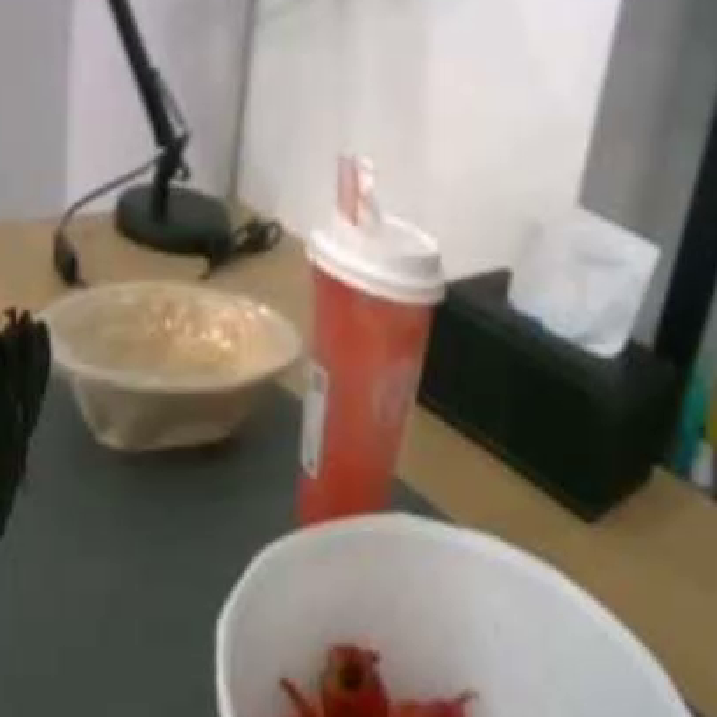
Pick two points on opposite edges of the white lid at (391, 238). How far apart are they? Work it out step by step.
Physical span ≈ 6.7 cm
Edges: (335, 214), (440, 260)
Span in the image = √((440 - 335)² + (260 - 214)²) = 115 px
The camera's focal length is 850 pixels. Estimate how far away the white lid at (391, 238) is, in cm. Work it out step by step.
Distance from the camera = focal length · physical span / span in the image = 850 · 6.7 / 115 = 49.5 cm
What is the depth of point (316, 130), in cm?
114.1
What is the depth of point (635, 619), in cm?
64.1
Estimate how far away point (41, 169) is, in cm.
147.4
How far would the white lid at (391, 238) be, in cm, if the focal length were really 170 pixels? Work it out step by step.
Distance from the camera = focal length · physical span / span in the image = 170 · 6.7 / 115 = 9.9 cm
